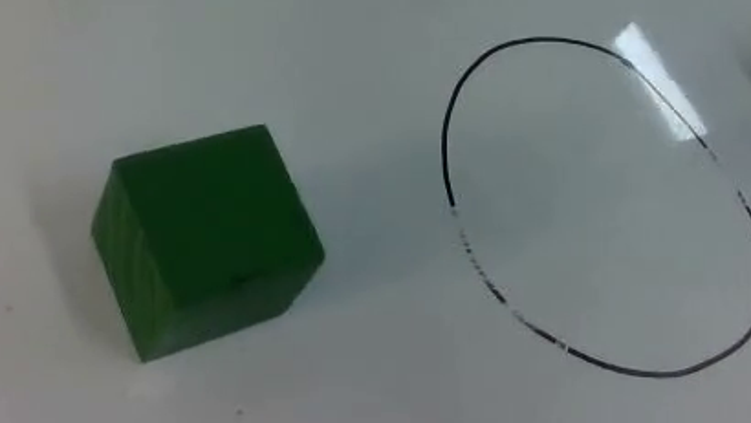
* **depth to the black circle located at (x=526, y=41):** 50 centimetres
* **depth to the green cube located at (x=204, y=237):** 32 centimetres
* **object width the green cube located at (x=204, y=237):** 7 centimetres
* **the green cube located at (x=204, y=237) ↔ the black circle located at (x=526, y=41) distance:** 22 centimetres
